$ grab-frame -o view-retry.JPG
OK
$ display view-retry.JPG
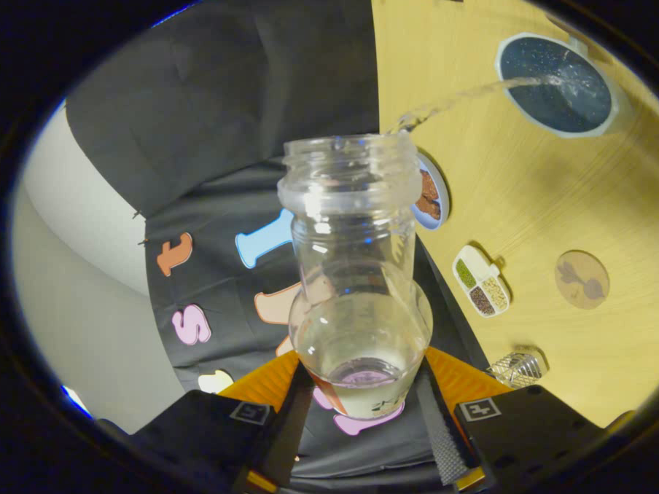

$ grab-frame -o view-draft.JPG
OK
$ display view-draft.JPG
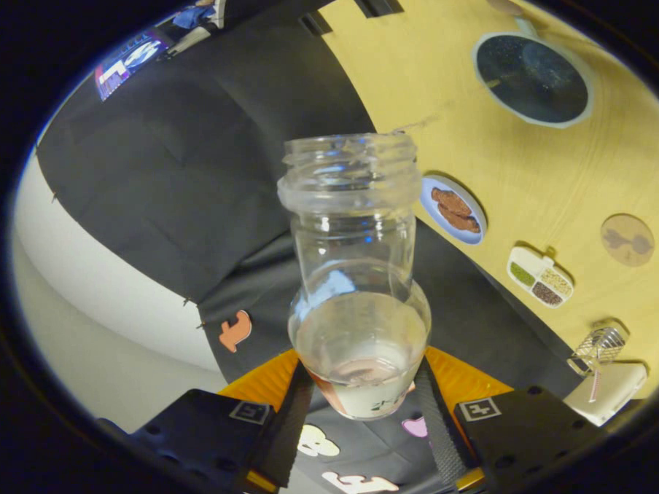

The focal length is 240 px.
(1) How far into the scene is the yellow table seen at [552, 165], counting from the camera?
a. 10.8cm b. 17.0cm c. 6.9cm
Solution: b. 17.0cm
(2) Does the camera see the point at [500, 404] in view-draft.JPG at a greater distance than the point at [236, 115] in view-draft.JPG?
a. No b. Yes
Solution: a. No
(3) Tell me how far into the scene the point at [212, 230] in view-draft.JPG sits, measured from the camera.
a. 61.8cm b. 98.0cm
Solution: b. 98.0cm
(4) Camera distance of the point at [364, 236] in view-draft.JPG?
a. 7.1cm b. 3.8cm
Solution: a. 7.1cm
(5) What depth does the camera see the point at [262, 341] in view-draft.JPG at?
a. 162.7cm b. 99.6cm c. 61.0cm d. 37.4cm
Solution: b. 99.6cm
